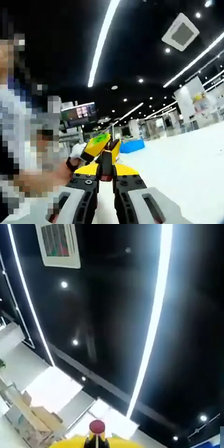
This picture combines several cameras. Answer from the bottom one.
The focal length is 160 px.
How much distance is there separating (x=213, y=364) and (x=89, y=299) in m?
2.42

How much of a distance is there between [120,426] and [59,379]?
2.71m

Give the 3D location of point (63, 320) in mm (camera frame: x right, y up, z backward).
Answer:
(-1141, 389, -3798)

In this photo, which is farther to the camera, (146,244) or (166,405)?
(166,405)

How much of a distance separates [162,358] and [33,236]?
11.220 feet

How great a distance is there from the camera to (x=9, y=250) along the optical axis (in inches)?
130.42

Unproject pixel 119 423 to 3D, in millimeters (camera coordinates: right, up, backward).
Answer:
(289, -2684, -4536)

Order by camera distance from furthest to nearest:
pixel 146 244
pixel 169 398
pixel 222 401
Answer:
pixel 169 398 → pixel 222 401 → pixel 146 244

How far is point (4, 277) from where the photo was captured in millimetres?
4180

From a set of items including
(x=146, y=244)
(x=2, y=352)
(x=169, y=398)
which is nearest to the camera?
(x=146, y=244)

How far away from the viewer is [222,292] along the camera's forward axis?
163.7 centimetres

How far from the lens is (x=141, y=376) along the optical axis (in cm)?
289.6

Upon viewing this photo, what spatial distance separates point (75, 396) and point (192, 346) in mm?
4163

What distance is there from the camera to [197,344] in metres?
2.23

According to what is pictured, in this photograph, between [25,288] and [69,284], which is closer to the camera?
[69,284]

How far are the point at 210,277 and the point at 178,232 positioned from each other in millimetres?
647

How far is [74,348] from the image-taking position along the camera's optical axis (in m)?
4.21

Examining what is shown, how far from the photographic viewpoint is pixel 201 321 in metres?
2.02

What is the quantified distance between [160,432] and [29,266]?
5678 millimetres

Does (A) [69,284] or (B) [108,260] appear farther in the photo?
(A) [69,284]

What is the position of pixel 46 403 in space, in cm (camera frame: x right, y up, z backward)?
(-214.9, -217.9, -470.5)

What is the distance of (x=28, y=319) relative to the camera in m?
4.83

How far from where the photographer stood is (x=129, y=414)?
421.1 centimetres
